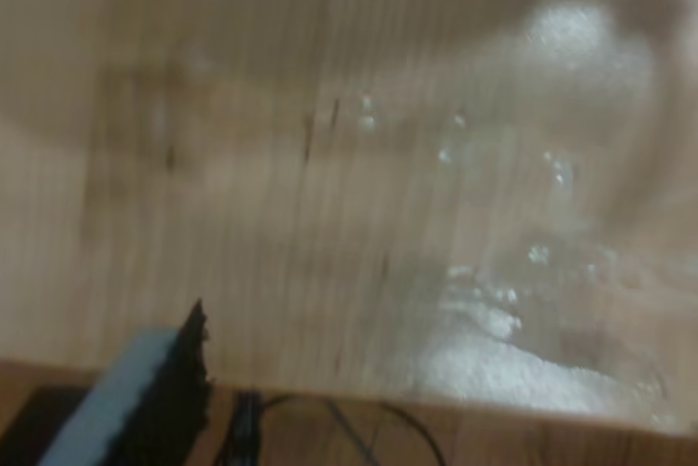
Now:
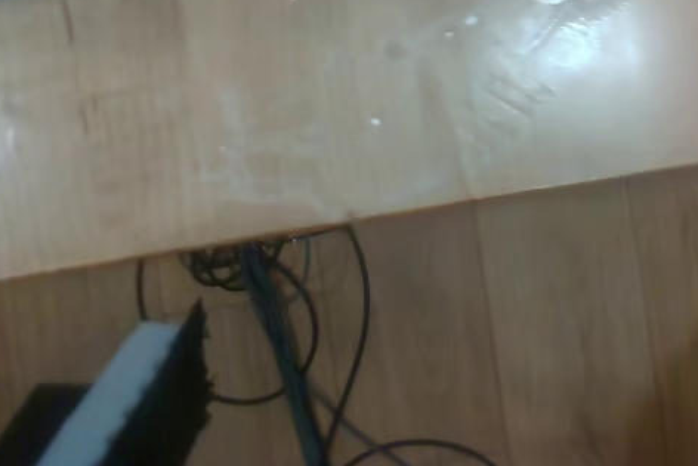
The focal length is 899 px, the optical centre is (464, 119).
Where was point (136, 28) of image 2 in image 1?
[452, 7]
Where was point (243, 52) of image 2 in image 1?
[620, 112]
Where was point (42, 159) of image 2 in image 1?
[205, 187]
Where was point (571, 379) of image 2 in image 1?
hidden
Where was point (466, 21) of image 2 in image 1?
out of view
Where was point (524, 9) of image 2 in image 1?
out of view
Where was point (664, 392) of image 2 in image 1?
hidden
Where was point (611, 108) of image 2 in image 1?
out of view
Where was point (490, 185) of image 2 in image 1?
out of view
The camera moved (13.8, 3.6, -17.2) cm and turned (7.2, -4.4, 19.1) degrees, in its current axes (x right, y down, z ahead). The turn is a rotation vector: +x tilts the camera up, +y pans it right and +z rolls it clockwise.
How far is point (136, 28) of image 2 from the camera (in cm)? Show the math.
Same point in image 1: (452, 7)
Lens distortion: small
With the camera's turn undone = (452, 7) rotated by (-7.2, 4.4, -19.1) degrees = (503, 117)
Disparity in x = 503 - 136 = 367 px
Pixels from centre = 503 - 464 = 39 px
Depth = (focal length * move right - pixels from centre * move ahead) / disparity = (899 * 13.8 - 39 * (-17.2)) / 367 = (12406.2 - (-670.8)) / 367 = 13077 / 367 = 35.6 cm
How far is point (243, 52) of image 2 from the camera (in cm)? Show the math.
Same point in image 1: (620, 112)
Lens distortion: small
With the camera's turn undone = (620, 112) rotated by (-7.2, 4.4, -19.1) degrees = (699, 161)
Disparity in x = 699 - 243 = 456 px
Pixels from centre = 699 - 464 = 235 px
Depth = (focal length * move right - pixels from centre * move ahead) / disparity = (899 * 13.8 - 235 * (-17.2)) / 456 = (12406.2 - (-4042)) / 456 = 16448.2 / 456 = 36.1 cm
